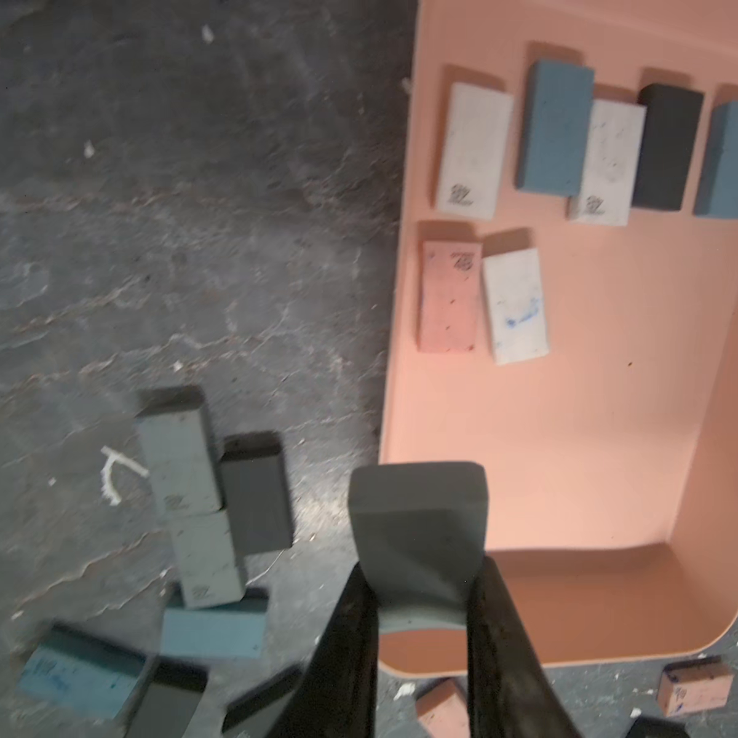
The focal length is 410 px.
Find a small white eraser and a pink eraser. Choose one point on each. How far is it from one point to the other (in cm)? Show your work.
Small white eraser: pixel (478, 109), depth ~ 15.6 cm
Pink eraser: pixel (449, 309), depth ~ 17.3 cm
Difference across the image ~ 6.9 cm
Depth difference = 17.3 - 15.6 = 1.7 cm
Straight-line distance = sqrt(difference across the image**2 + depth difference**2) = sqrt(6.9**2 + 1.7**2) = 7.1 cm
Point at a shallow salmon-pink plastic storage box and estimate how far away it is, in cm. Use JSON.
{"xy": [630, 439], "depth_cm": 21.2}
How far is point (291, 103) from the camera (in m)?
0.153
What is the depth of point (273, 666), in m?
0.211
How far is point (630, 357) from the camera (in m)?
0.200
